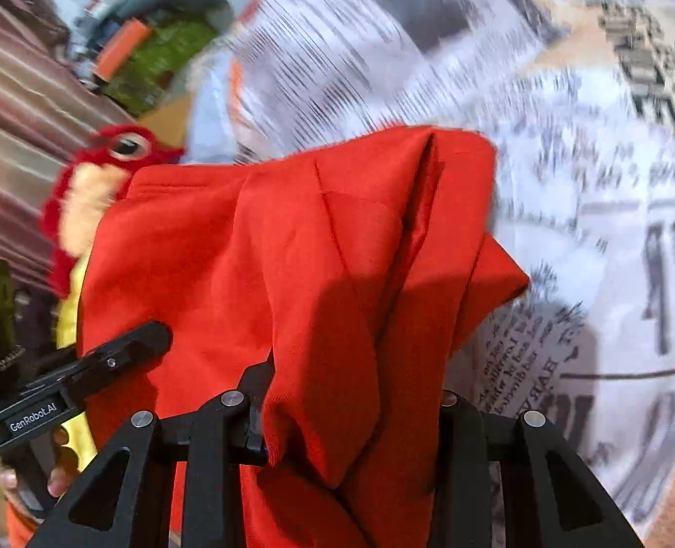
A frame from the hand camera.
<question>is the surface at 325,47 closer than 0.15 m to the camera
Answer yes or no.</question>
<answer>no</answer>
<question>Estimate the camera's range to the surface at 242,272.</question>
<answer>0.133 m</answer>
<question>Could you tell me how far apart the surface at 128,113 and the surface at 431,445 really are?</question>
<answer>1.723 m</answer>
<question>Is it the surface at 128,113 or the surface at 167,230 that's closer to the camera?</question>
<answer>the surface at 167,230</answer>
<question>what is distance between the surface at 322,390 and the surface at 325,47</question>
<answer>0.254 m</answer>
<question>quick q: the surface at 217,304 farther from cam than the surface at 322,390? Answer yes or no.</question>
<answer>yes</answer>
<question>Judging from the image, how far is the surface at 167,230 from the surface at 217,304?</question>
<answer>0.053 m</answer>
